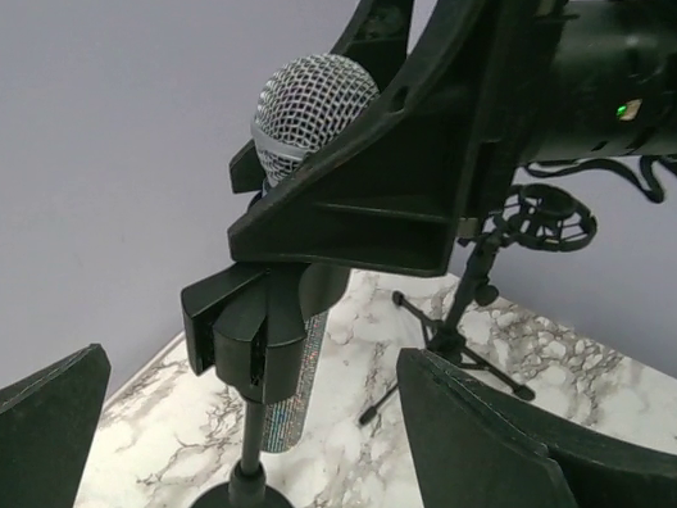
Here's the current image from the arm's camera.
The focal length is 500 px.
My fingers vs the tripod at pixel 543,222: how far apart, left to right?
250 millimetres to the right
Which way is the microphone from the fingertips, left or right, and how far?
20 millimetres to the right
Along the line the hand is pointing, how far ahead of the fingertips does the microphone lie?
84 millimetres
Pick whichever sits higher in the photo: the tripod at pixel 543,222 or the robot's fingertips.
the tripod at pixel 543,222
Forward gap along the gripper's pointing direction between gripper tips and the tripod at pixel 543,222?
265 millimetres
